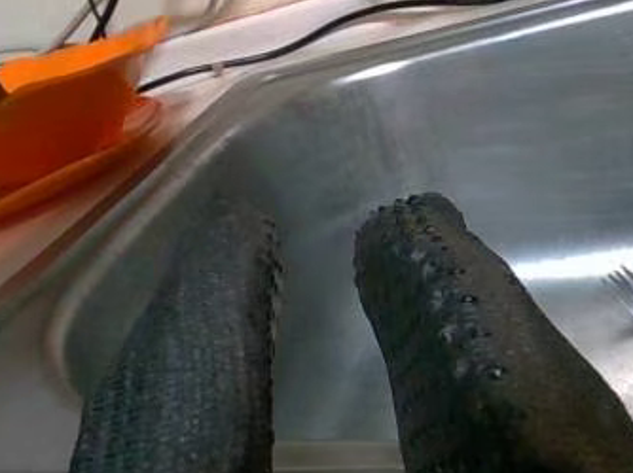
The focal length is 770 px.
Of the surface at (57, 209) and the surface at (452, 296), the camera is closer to the surface at (452, 296).
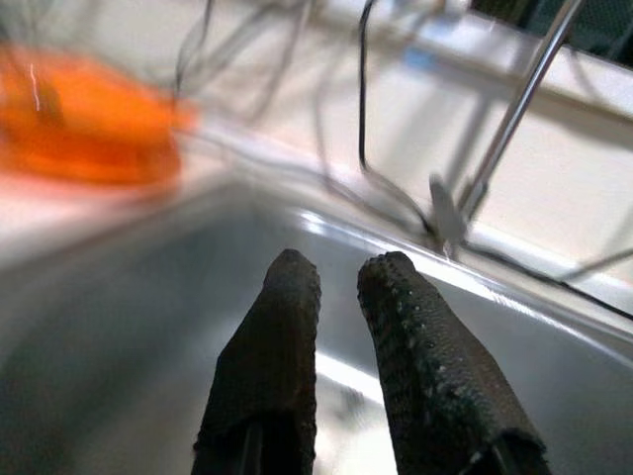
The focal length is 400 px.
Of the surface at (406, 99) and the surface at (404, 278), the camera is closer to the surface at (404, 278).
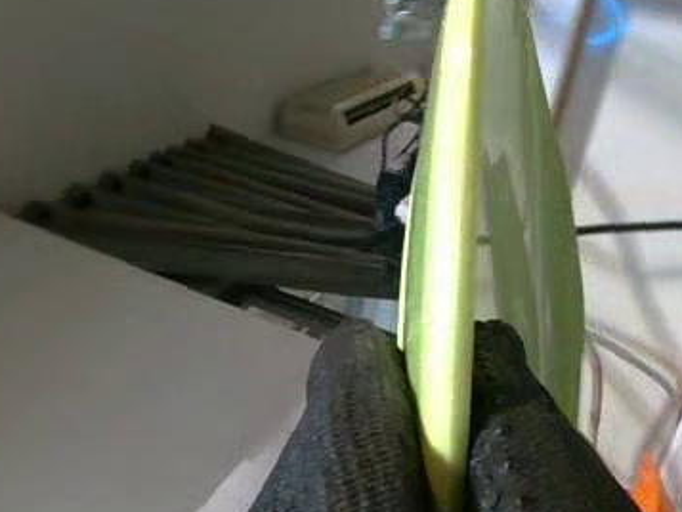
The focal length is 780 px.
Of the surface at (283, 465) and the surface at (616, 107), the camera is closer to the surface at (283, 465).
